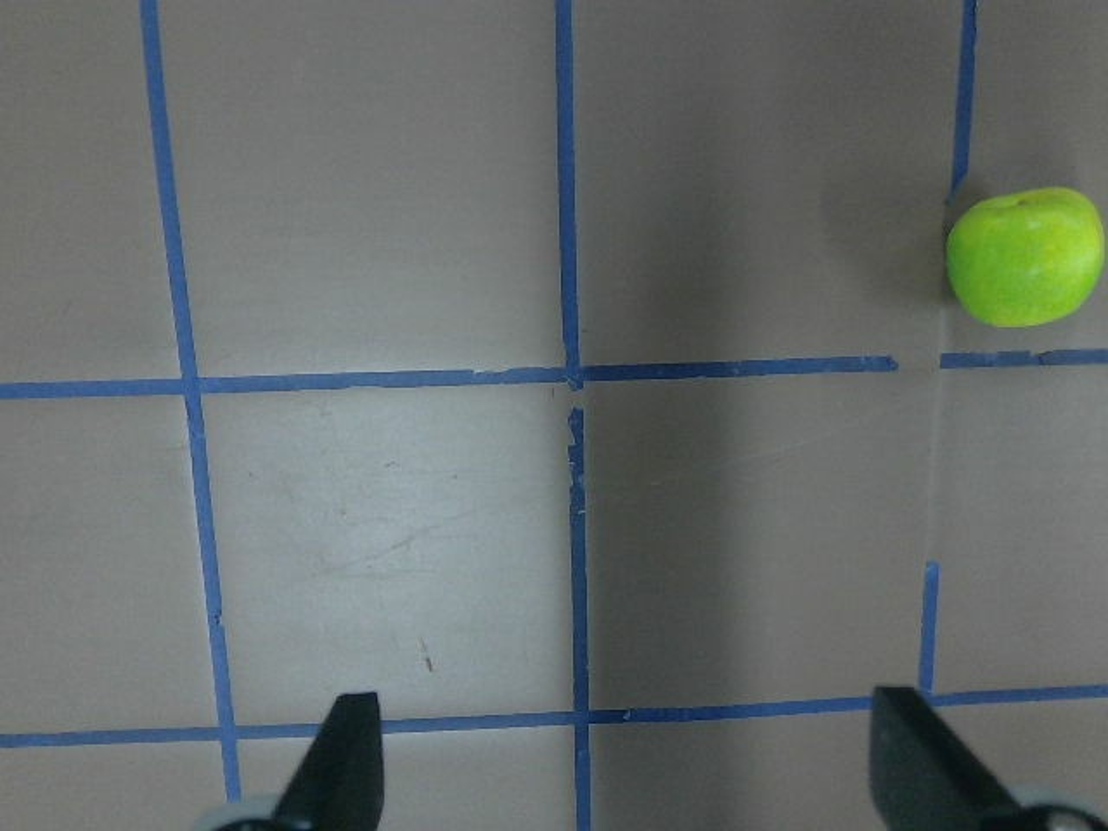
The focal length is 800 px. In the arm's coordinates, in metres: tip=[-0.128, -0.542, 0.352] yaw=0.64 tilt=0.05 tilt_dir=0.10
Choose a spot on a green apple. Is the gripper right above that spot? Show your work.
Green apple: at (1025, 251)
Where the gripper would land: (556, 430)
Offset right in the picture ≈ 0.257 m
Offset up in the picture ≈ 0.103 m
Picture right, in the arm's axes = (cos(yaw), sin(yaw)) = (cos(0.64), sin(0.64)) = (0.802, 0.597)
Picture up, in the arm's axes = (-sin(yaw), cos(yaw)) = (-0.597, 0.802)
Move = offset right · picture right + offset up · picture up = 0.257 · (0.802, 0.597) + 0.103 · (-0.597, 0.802) = (0.145, 0.236) m
New position = tip + move = (-0.128, -0.542) + (0.145, 0.236) = (0.017, -0.306) m
Length of the move = √(0.145² + 0.236²) = 0.277 m
Lined up (within 0.02 m)? 0.277 ≥ 0.02, so no
